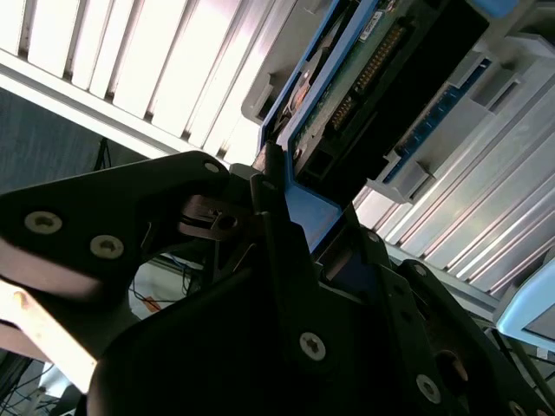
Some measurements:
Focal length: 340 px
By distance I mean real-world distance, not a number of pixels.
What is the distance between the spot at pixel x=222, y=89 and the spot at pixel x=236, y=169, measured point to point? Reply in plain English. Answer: Around 0.226 m, point to point.
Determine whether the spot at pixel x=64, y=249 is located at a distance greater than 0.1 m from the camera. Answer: no
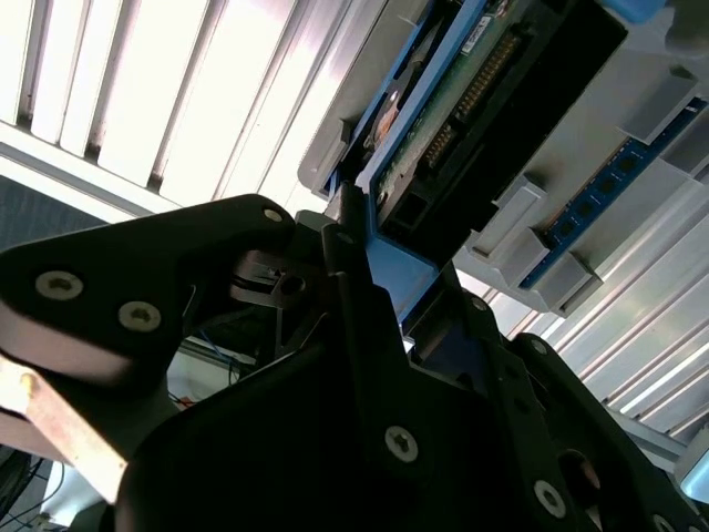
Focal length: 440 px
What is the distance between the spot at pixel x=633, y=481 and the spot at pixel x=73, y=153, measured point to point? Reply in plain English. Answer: Around 0.315 m, point to point.
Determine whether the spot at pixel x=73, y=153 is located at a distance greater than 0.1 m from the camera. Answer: yes
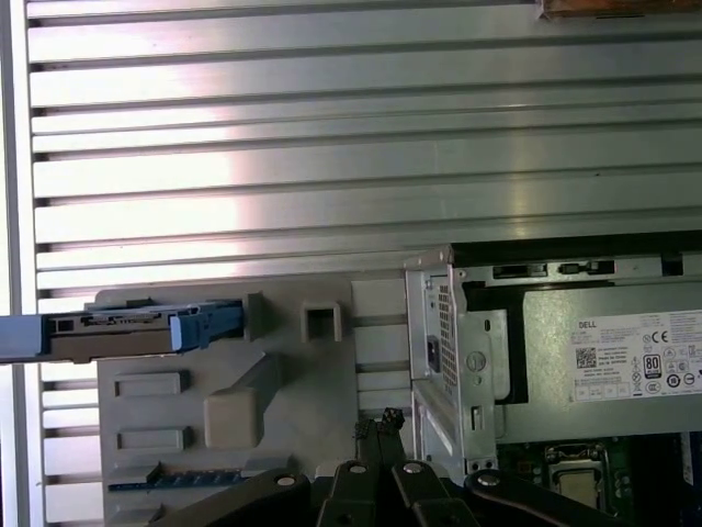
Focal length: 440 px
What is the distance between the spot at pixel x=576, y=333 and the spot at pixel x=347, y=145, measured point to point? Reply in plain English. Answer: Around 0.244 m, point to point.
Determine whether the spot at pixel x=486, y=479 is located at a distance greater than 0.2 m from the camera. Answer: no
